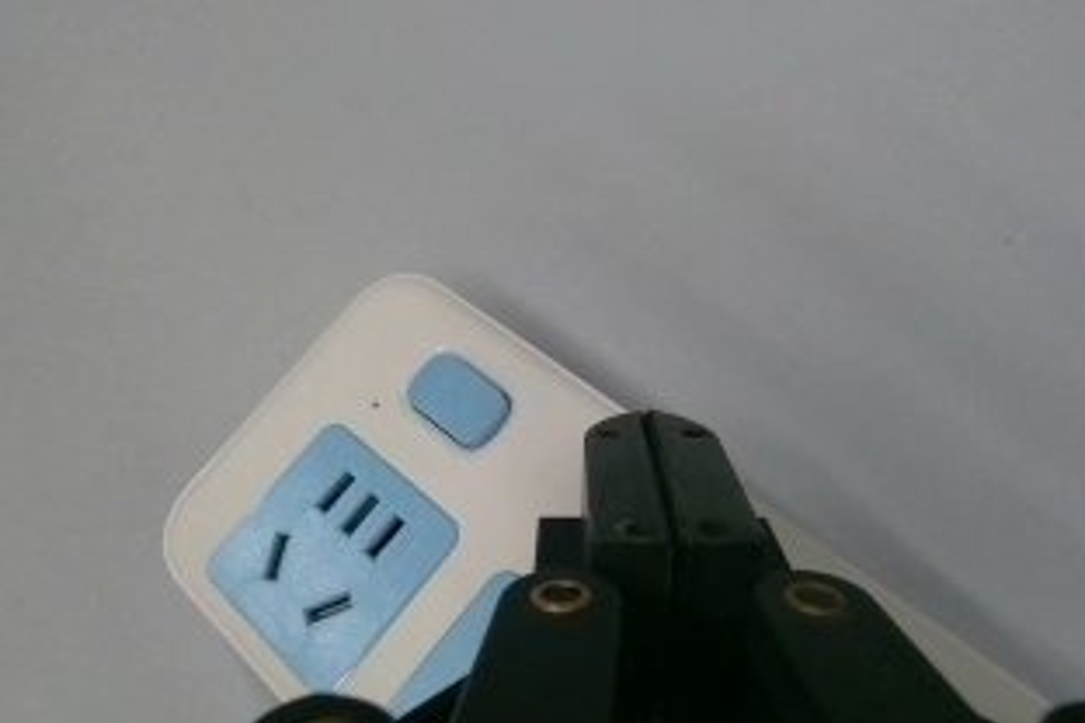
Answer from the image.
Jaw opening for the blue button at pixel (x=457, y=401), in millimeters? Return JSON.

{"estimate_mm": 11}

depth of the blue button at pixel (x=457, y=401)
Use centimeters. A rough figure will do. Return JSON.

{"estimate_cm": 13}

